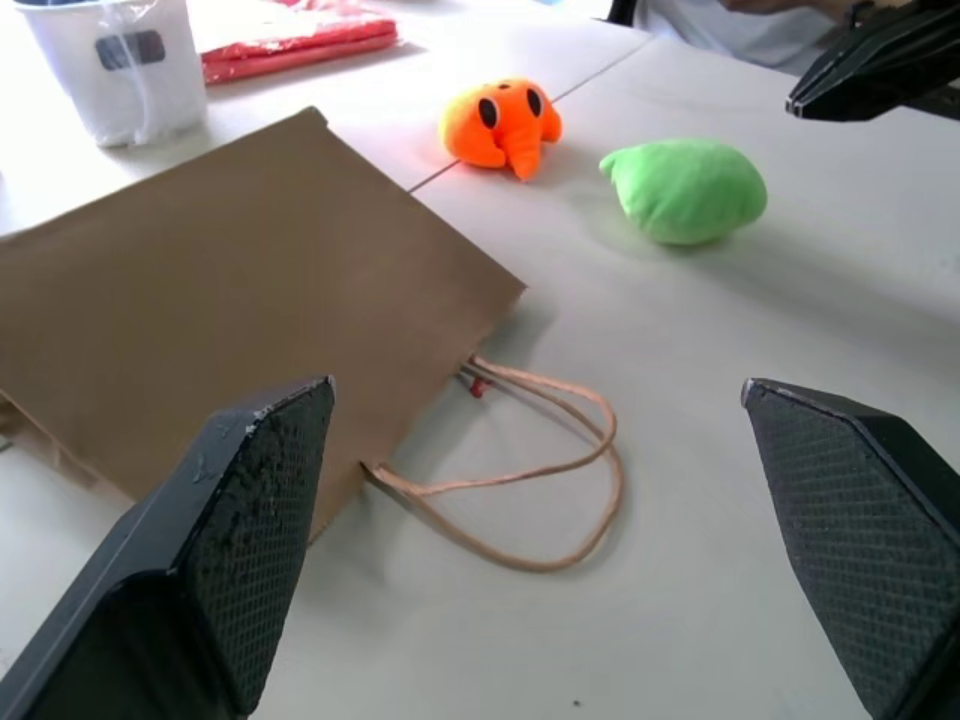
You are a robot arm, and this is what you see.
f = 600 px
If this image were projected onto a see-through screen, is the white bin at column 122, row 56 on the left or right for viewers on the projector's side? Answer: left
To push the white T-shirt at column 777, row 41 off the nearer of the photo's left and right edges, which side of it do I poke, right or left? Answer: left
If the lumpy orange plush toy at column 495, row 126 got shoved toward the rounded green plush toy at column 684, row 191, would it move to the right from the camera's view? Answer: yes
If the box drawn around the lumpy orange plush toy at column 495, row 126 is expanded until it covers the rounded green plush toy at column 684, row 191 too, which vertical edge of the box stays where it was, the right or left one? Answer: left
